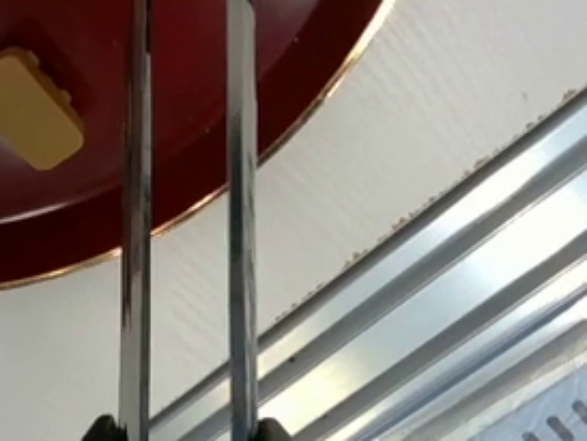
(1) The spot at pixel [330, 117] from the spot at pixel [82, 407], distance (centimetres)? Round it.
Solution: 14 centimetres
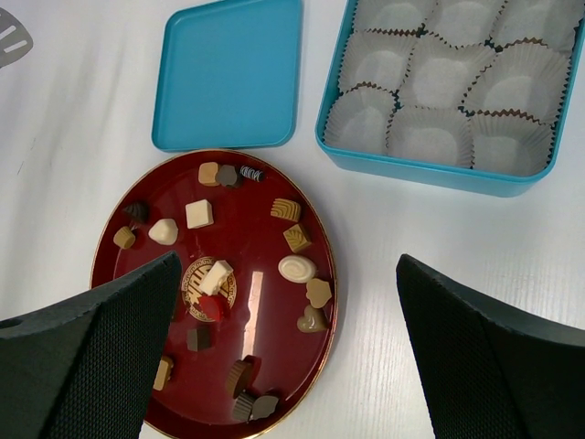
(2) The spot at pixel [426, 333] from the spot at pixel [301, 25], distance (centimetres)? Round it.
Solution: 38 centimetres
